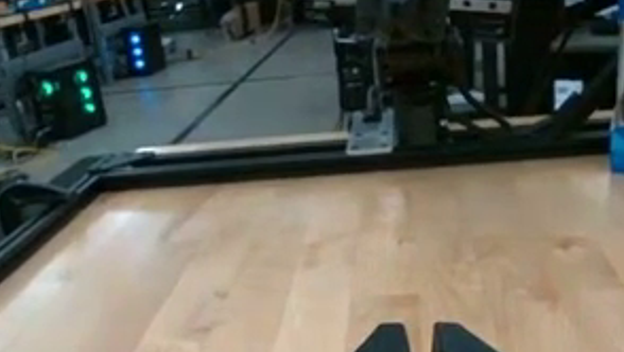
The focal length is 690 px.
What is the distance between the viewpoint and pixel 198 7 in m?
6.455

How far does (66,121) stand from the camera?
4912 millimetres

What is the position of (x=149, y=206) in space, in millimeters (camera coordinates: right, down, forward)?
(-169, 33, 731)

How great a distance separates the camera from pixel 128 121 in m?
4.895

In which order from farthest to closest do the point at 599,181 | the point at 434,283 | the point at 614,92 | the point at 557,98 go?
1. the point at 557,98
2. the point at 614,92
3. the point at 599,181
4. the point at 434,283

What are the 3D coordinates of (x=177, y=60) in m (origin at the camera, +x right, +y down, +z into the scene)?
(-1.296, -1.107, 6.906)

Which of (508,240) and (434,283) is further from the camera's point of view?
(508,240)

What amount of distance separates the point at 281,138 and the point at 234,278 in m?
0.344

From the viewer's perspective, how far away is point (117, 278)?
1.863 feet

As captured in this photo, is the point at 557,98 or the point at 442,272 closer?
the point at 442,272

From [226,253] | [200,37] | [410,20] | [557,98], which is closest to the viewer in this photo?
[410,20]

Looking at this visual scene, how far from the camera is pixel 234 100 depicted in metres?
5.182

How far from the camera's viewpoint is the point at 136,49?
6.297 meters

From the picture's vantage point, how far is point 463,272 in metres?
0.498

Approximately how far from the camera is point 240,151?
822 millimetres

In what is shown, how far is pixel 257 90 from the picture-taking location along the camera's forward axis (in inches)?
211.56

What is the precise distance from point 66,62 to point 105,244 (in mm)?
4725

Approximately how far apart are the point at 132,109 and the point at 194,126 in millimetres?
957

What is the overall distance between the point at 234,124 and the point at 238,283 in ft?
12.957

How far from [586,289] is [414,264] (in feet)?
0.426

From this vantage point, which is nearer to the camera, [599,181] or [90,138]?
[599,181]

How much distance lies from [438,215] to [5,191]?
44.0 cm

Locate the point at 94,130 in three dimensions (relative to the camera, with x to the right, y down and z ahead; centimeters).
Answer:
(-151.6, -30.9, 496.8)
